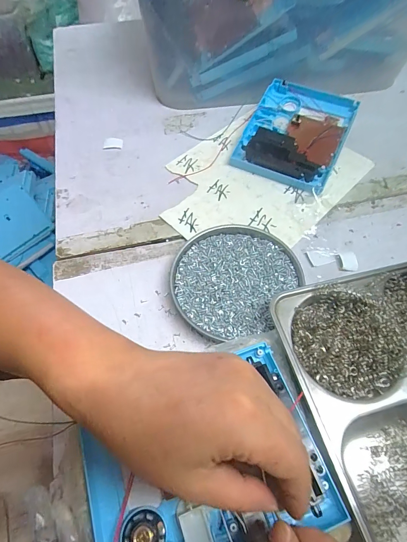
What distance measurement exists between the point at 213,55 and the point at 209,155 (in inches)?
6.09

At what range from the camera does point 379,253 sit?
375 millimetres

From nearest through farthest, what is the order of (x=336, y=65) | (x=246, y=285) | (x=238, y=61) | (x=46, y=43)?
1. (x=246, y=285)
2. (x=238, y=61)
3. (x=336, y=65)
4. (x=46, y=43)

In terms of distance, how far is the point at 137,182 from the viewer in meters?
0.427

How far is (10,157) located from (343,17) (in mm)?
1037

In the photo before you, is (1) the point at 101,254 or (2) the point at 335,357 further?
(1) the point at 101,254

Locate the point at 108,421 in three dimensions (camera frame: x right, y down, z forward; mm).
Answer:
(-47, 75, 157)

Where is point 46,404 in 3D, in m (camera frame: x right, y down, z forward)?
(-0.190, 0.162, 0.381)

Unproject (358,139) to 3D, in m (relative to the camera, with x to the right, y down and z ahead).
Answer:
(0.230, -0.195, 0.465)

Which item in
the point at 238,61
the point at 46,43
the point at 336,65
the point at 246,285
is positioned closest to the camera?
the point at 246,285

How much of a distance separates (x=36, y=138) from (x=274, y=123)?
0.907 m

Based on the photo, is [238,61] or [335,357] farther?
[238,61]

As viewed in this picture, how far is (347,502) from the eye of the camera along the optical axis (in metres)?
0.219

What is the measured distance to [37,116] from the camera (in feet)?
3.283

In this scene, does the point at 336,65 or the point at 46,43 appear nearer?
the point at 336,65

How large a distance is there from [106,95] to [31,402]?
1.606 feet

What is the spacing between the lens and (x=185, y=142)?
1.563 ft

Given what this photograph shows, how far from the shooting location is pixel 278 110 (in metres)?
0.467

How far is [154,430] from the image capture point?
148 millimetres

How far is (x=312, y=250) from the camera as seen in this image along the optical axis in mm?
374

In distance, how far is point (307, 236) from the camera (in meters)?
0.381

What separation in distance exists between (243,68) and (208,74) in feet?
0.183

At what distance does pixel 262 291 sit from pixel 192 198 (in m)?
0.157
